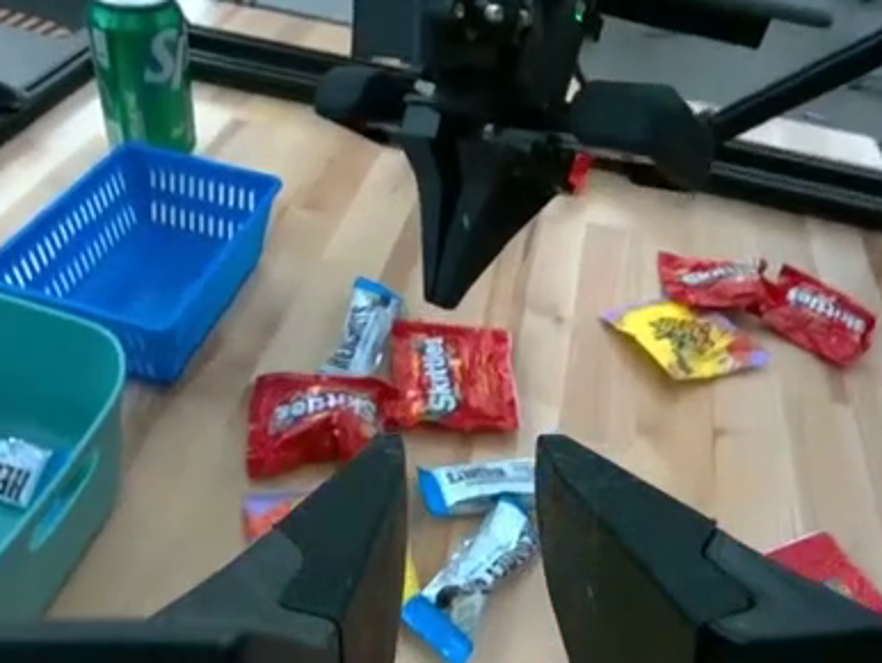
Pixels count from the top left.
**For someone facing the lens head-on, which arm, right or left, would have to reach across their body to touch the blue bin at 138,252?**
left

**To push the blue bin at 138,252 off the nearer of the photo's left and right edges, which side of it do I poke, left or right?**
right

